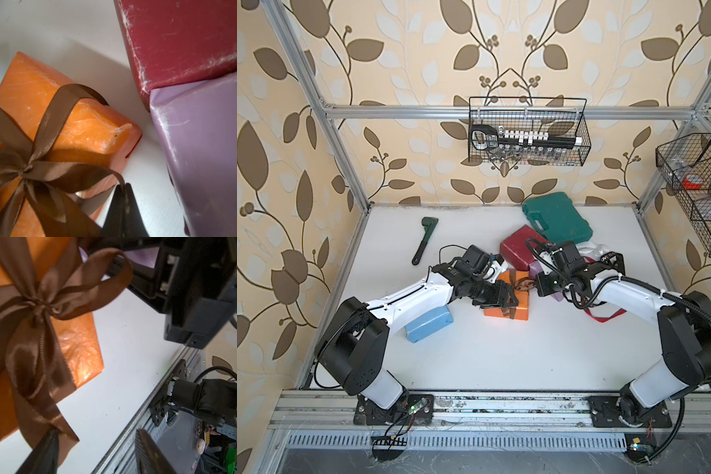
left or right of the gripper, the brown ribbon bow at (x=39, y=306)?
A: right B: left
B
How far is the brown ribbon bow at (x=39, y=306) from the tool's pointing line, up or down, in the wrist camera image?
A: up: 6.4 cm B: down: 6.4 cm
A
